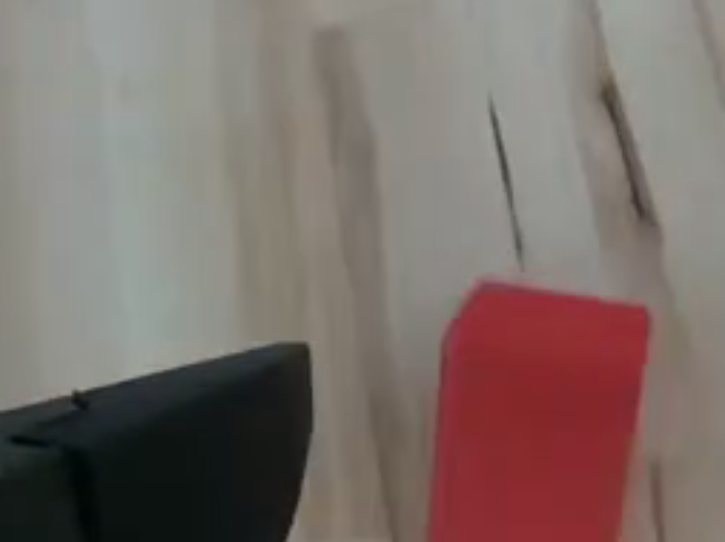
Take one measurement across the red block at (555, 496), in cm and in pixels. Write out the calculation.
Real size ≈ 2.9 cm
Edge pixels: (431, 481), (624, 505)
Size in the image = √((624 - 431)² + (505 - 481)²) = 194 px
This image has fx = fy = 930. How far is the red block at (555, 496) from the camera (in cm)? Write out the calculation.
Distance = focal length × real size / size in the image = 930 × 2.9 / 194 = 13.9 cm
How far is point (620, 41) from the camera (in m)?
0.157
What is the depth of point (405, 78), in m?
0.164
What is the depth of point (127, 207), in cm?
17.2
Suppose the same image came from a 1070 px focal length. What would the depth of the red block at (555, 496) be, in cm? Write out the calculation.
Distance = focal length × real size / size in the image = 1070 × 2.9 / 194 = 16.0 cm
